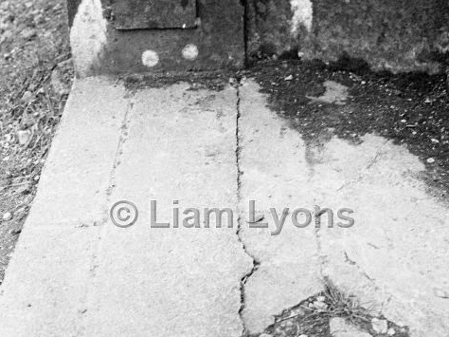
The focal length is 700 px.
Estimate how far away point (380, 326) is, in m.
1.778
